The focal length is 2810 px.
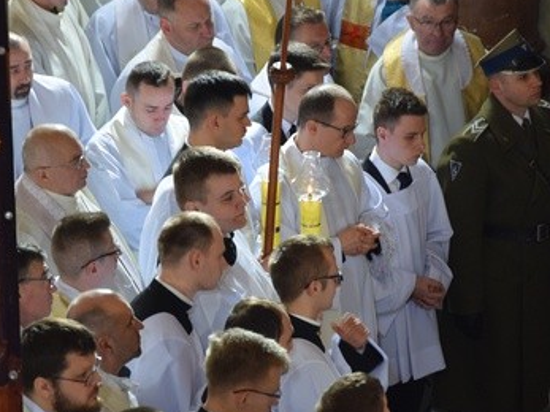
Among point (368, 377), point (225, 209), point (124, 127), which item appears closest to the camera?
point (368, 377)

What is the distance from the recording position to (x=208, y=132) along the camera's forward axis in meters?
10.5

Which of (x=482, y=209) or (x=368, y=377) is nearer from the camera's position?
(x=368, y=377)

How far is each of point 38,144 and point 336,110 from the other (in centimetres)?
159

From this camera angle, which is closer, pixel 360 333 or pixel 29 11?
pixel 360 333

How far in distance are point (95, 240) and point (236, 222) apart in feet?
2.67

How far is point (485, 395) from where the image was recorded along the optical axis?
1195 centimetres

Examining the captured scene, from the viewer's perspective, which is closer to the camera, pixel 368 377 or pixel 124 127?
pixel 368 377

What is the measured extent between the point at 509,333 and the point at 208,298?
2662 millimetres

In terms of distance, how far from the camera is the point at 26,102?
11.1 meters

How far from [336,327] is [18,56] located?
171 centimetres

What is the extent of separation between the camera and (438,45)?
12937 mm

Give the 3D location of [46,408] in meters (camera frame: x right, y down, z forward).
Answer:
(-0.60, 0.53, 7.41)

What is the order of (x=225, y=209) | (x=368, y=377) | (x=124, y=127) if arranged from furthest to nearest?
(x=124, y=127) → (x=225, y=209) → (x=368, y=377)

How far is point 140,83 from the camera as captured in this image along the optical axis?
1087cm

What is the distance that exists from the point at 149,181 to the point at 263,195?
792 mm

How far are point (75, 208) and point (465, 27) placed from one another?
4.67 m

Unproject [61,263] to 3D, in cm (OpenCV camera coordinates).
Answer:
(-68, 18, 890)

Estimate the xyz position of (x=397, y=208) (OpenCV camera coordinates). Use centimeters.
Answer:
(49, 1, 1136)

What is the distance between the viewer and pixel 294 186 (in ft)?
35.4

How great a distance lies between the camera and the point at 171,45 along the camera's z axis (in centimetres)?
1263

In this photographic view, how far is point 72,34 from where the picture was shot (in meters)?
12.8

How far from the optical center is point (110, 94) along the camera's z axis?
13.5 metres
